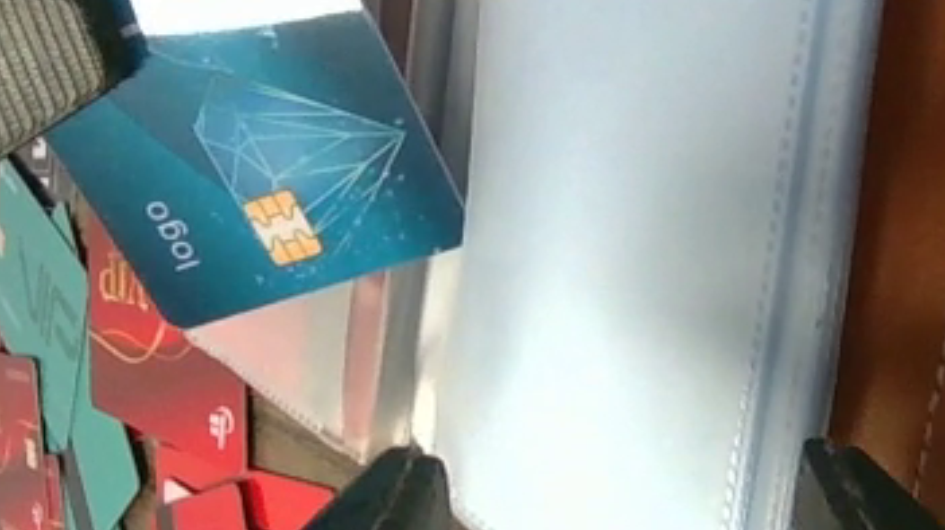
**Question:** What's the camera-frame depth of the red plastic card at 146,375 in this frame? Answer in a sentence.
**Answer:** The red plastic card at 146,375 lies at roughly 24.3 cm from the camera.

